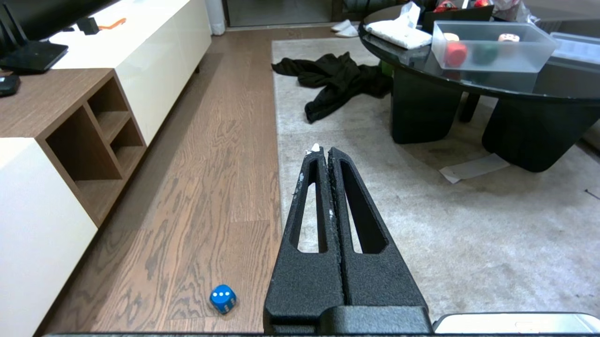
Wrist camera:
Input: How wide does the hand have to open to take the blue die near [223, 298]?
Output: 6.8cm.
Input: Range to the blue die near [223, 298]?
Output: 72.0cm.
